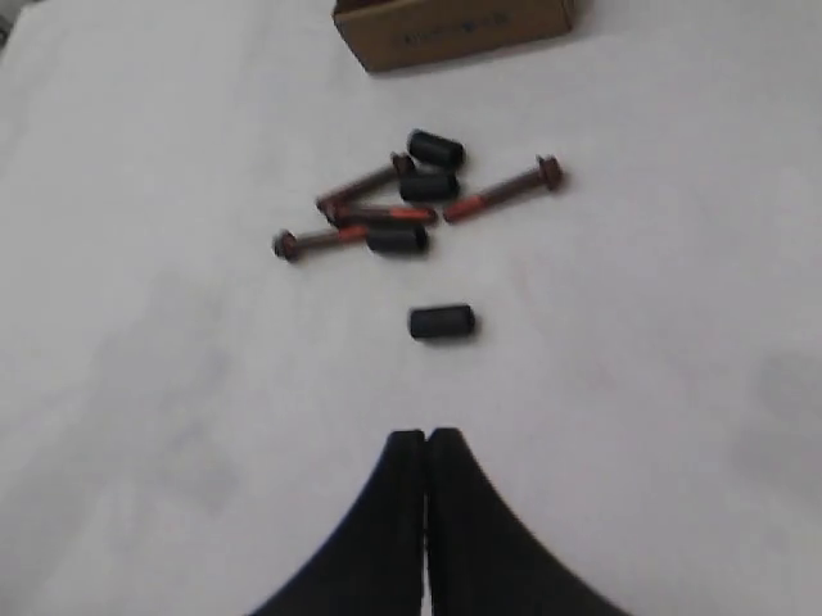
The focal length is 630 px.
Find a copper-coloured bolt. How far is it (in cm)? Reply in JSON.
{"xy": [401, 166], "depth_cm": 38.2}
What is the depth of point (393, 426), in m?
0.34
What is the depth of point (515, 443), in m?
0.30
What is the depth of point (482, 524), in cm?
8.4
